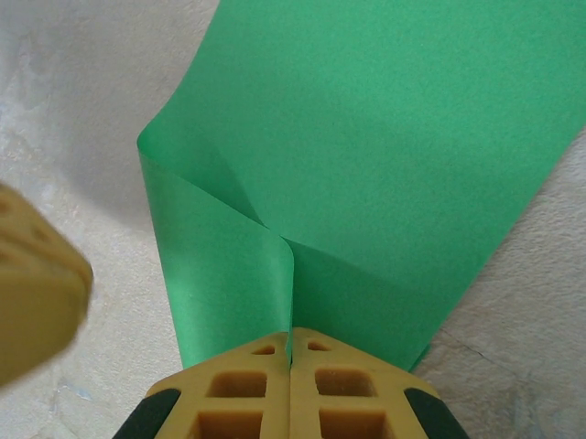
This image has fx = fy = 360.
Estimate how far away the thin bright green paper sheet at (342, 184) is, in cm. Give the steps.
Physical span: about 10.5 cm
Opposite edges: (146, 184), (540, 184)
Apparent span = 540 - 146 = 394 px
Distance = focal length * physical span / apparent span = 360 * 10.5 / 394 = 9.6 cm
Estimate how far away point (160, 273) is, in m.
0.119
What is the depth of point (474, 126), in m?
0.076
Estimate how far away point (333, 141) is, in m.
0.090
